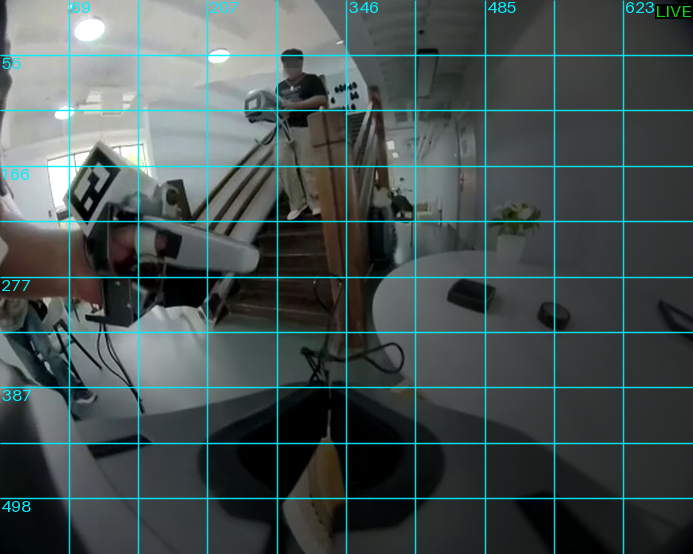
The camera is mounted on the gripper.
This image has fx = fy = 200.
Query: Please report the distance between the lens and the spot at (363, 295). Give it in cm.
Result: 115.4 cm
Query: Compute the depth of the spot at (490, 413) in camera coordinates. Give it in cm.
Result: 13.2 cm
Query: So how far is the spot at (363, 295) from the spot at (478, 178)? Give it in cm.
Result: 244.0 cm
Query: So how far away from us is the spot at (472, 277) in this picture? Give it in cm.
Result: 37.1 cm
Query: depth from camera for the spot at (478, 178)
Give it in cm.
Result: 224.1 cm
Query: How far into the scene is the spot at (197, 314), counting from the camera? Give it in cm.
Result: 166.7 cm
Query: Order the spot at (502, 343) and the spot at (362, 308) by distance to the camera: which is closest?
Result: the spot at (502, 343)
